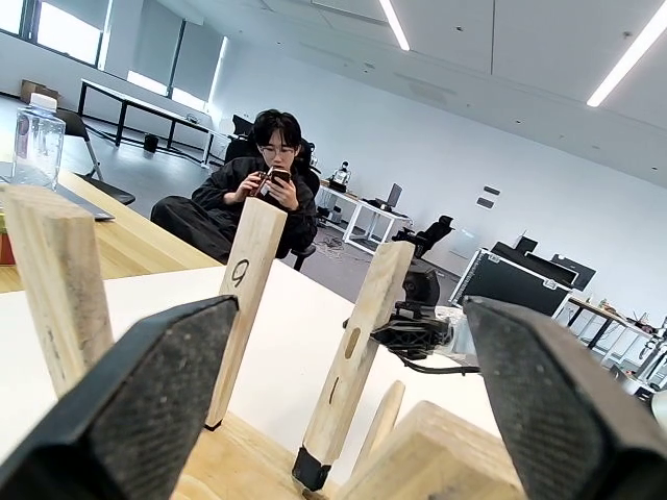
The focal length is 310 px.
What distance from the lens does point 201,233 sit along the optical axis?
1.029 m

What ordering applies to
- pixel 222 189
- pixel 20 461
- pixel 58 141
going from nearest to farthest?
pixel 20 461 < pixel 58 141 < pixel 222 189

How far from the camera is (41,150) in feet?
1.680

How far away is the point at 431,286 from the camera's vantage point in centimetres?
35.2

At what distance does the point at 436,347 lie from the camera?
1.092ft

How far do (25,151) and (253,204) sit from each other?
1.811 ft

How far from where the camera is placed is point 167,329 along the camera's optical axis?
6.5cm

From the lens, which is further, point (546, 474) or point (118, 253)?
point (118, 253)

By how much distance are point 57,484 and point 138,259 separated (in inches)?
24.67

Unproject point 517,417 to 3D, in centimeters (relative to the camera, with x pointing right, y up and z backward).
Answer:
(3.8, -3.1, -6.8)

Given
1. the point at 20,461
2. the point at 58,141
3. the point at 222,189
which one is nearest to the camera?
the point at 20,461

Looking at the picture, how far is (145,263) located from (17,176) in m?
0.241

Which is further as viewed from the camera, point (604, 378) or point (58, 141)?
point (58, 141)

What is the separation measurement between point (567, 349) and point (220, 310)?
3.24 inches

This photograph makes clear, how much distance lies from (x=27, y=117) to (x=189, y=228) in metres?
0.547

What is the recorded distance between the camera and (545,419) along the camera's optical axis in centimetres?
5.9

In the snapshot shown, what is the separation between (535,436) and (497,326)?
0.024 meters

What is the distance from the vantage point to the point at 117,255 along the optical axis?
557mm

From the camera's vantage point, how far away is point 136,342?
0.202 feet

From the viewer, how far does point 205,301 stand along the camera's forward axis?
0.087 m

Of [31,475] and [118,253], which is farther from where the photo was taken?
[118,253]

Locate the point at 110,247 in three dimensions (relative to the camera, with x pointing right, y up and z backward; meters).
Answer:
(-0.421, 0.048, -0.574)

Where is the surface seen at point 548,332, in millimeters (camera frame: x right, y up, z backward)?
(43, -12, -66)
